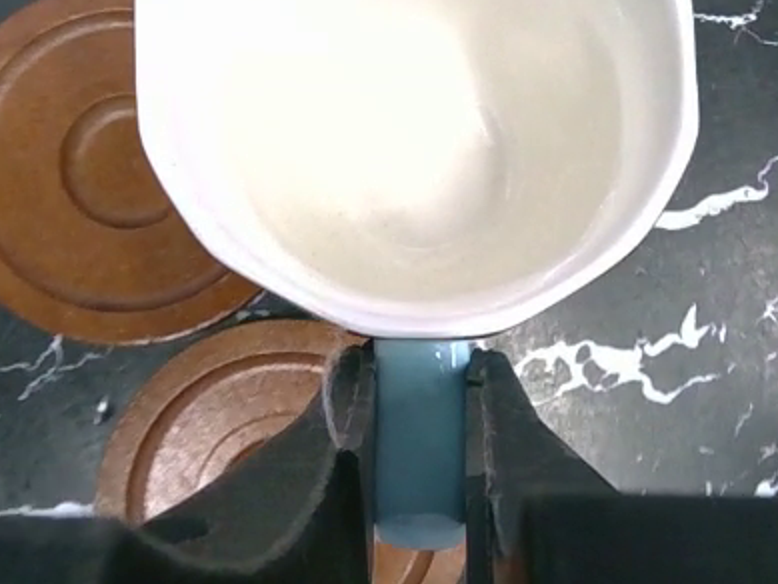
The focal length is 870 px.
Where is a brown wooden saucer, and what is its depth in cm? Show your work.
Pixel: (81, 251)
Edge pixels: (4, 23), (134, 341)
Apparent size = sqrt((134 - 4)^2 + (341 - 23)^2) = 344 px
Physical size: about 10.2 cm
Depth = focal length * physical size / apparent size = 870 * 10.2 / 344 = 25.8 cm
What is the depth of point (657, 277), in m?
0.280
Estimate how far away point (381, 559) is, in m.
0.258
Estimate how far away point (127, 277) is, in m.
0.255
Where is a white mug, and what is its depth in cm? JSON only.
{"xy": [417, 31], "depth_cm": 14.5}
